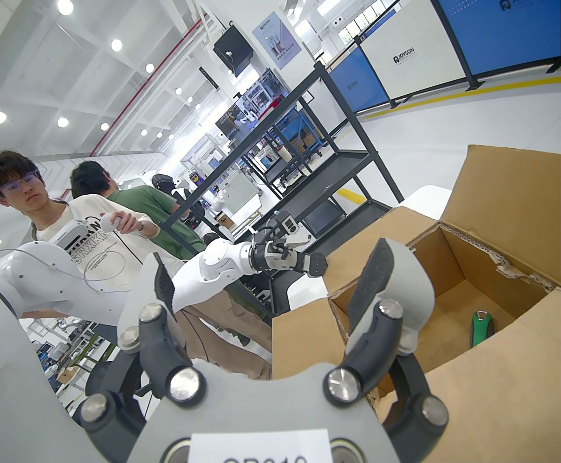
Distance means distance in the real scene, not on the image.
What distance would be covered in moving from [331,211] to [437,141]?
1.030m

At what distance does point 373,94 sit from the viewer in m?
2.797

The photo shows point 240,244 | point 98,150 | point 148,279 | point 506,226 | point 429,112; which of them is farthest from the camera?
point 98,150

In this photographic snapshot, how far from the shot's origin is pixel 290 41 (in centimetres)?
312.0

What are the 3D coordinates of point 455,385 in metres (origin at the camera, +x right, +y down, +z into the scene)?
(0.173, 0.147, 0.199)

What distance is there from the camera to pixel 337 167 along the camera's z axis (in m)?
0.887

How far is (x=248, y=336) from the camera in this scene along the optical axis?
1.192m

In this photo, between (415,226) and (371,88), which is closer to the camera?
(415,226)

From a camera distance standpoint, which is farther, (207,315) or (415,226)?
(207,315)

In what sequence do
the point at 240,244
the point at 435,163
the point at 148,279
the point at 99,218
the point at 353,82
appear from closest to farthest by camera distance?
the point at 148,279
the point at 240,244
the point at 99,218
the point at 435,163
the point at 353,82

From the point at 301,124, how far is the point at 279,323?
3.251m

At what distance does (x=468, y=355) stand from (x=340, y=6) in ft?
18.430

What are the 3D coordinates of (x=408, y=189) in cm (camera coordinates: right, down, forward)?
(93.2, -31.8, 150.0)

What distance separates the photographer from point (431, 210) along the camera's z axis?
576 millimetres

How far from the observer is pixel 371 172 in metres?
2.042

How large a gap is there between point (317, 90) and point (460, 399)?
3.977 meters

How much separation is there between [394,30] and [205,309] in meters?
3.073

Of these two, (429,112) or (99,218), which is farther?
(429,112)

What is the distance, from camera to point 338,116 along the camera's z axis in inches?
134.51

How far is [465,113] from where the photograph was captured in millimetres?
1677

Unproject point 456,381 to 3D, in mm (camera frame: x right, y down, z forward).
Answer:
(175, 144, 201)

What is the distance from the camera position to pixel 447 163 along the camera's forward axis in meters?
1.418

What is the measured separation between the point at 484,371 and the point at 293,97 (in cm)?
77.5
